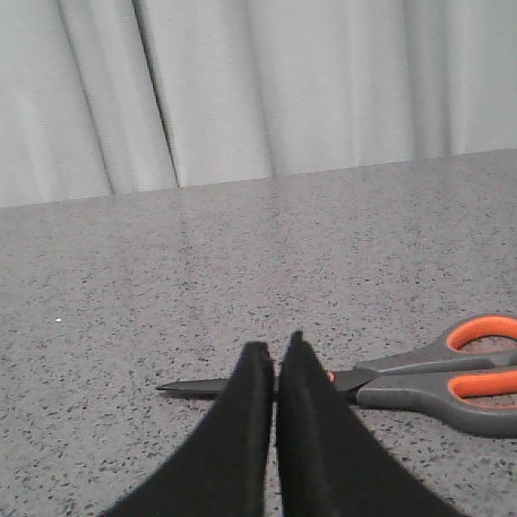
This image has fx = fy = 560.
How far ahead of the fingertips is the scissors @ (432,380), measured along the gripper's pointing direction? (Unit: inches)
4.3 inches

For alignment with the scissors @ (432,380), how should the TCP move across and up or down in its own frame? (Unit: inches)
2.8 inches right; 3.1 inches down

